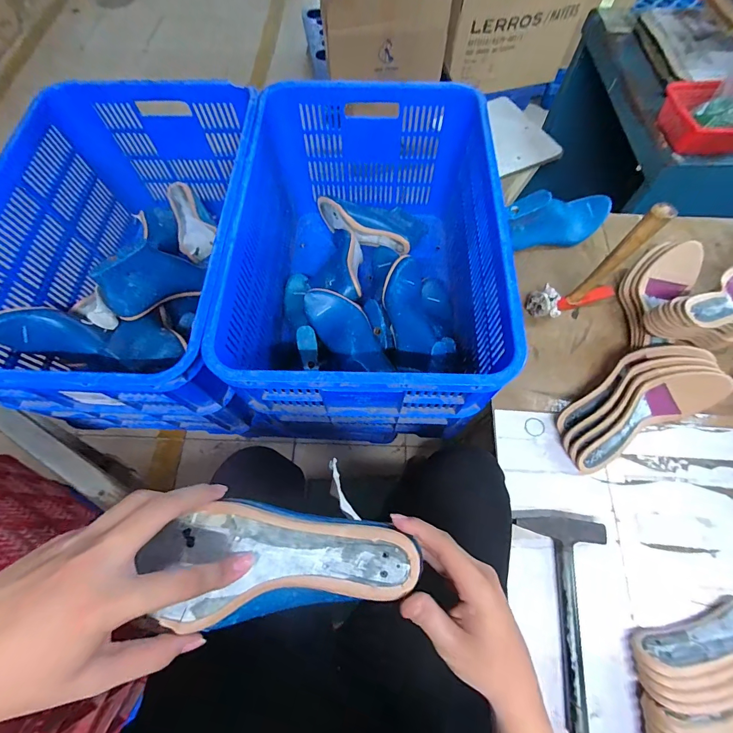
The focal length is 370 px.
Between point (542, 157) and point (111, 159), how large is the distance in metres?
1.16

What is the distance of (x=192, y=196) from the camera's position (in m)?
0.85

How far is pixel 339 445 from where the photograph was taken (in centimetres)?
131.9

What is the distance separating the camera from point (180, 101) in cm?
73.6

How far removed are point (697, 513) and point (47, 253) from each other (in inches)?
47.11

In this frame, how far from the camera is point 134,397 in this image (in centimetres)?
55.1

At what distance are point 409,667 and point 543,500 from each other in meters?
0.28

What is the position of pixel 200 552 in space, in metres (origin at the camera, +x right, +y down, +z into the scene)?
(-0.127, 0.142, 0.281)

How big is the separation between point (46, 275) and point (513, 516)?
93.6cm

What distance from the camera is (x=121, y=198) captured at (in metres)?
0.89

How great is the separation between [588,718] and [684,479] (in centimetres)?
34.9

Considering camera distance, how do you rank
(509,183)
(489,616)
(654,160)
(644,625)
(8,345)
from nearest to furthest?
(489,616), (644,625), (8,345), (654,160), (509,183)

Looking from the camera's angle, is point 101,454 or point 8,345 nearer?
point 8,345

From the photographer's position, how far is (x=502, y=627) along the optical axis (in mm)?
303

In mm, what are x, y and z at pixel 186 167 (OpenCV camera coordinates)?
(-416, -460, 851)

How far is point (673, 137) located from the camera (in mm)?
772

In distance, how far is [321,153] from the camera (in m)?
0.84

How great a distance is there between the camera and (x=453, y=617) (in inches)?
12.19

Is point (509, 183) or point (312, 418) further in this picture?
point (509, 183)

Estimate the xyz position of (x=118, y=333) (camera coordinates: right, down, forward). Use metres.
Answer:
(-0.429, -0.056, 0.637)

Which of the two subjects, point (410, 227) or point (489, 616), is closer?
point (489, 616)

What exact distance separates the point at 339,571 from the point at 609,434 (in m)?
0.46

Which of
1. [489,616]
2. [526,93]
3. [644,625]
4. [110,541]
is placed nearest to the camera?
[110,541]
